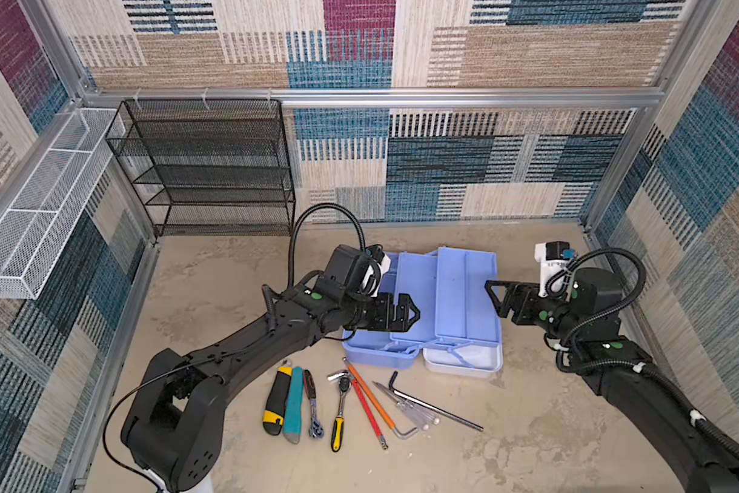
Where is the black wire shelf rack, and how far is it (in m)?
(201, 166), 1.124 m
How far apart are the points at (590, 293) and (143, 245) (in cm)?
109.6
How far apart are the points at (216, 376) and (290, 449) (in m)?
0.431
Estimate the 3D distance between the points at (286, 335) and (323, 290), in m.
0.135
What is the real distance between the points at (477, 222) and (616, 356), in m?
0.707
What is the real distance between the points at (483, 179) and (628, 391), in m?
0.724
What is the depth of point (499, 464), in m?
0.843
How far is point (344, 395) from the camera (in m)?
0.925
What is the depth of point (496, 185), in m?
1.196
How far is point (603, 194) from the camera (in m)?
1.194
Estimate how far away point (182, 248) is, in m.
1.205
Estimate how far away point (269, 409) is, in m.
0.902
